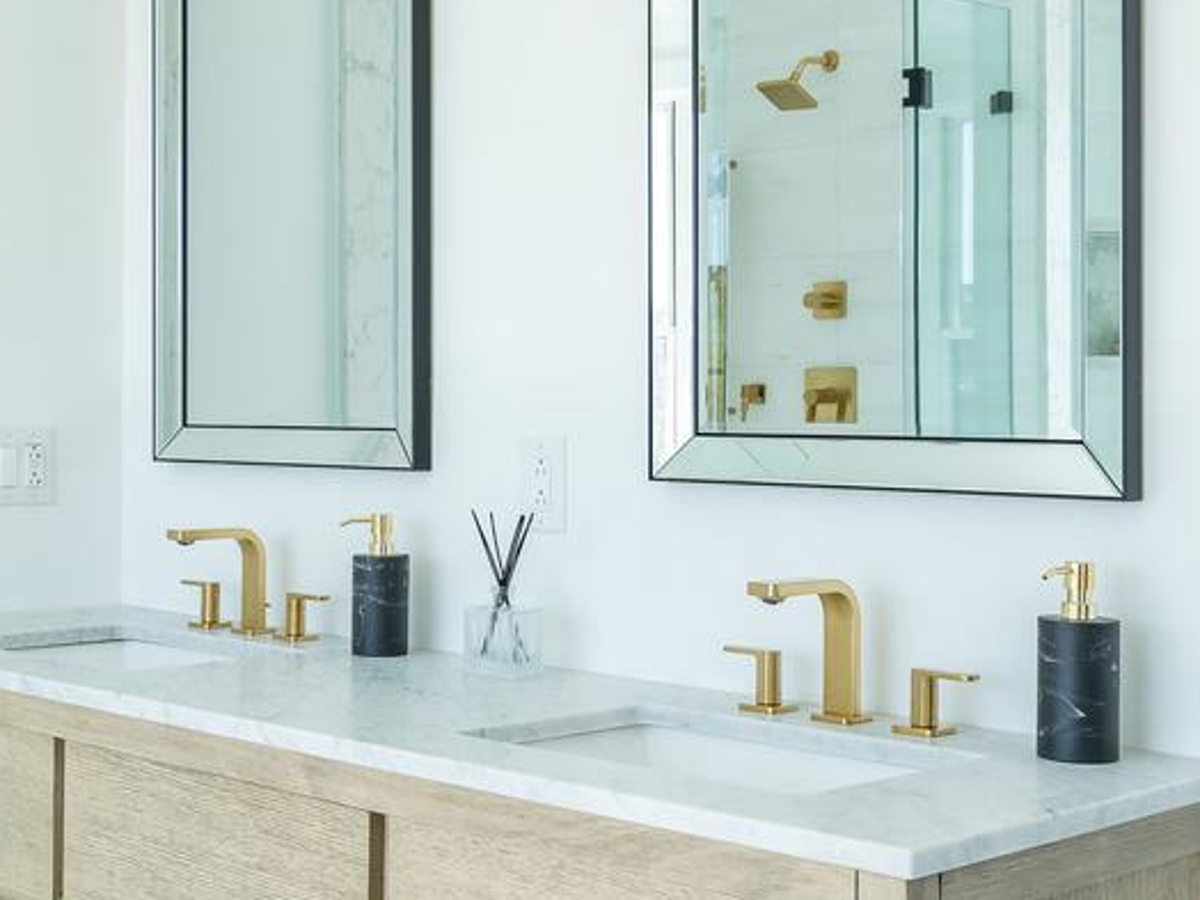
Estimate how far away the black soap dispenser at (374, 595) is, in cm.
261.4
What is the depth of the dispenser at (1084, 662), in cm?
185.9
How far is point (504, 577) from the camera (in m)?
2.409
